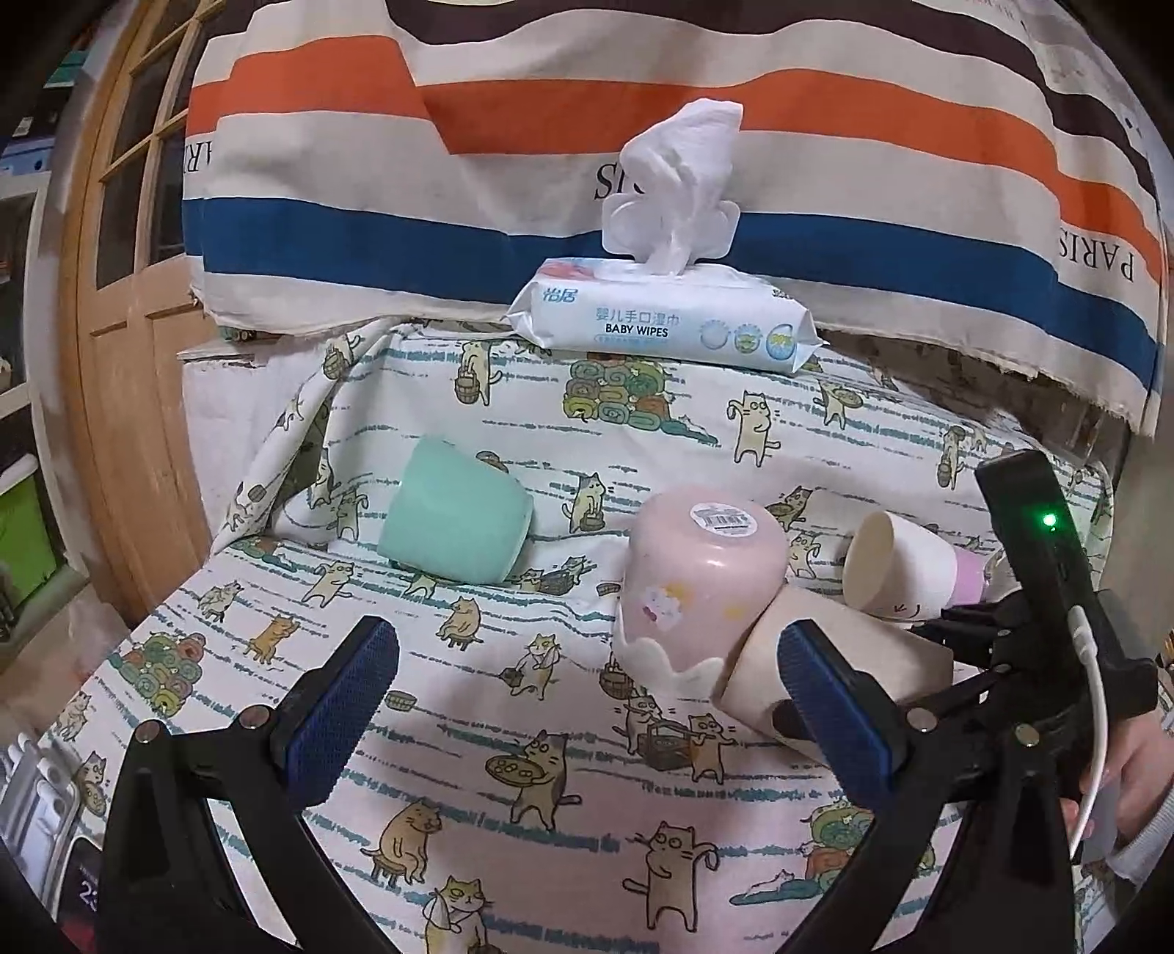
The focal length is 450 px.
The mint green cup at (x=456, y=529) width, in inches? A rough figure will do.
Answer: approx. 4 in
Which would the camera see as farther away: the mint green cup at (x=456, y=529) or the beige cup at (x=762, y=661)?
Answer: the mint green cup
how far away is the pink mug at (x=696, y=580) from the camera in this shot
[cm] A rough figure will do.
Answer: approx. 19 cm
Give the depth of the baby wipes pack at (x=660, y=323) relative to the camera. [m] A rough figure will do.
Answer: approx. 0.27 m
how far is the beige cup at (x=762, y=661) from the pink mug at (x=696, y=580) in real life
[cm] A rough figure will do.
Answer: approx. 5 cm
